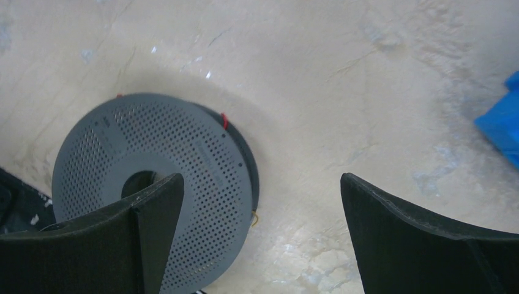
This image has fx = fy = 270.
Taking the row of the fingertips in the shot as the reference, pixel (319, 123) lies above it.
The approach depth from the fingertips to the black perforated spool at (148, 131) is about 8.5 cm.
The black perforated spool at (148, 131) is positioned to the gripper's left.
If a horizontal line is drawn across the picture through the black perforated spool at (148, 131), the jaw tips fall below it.
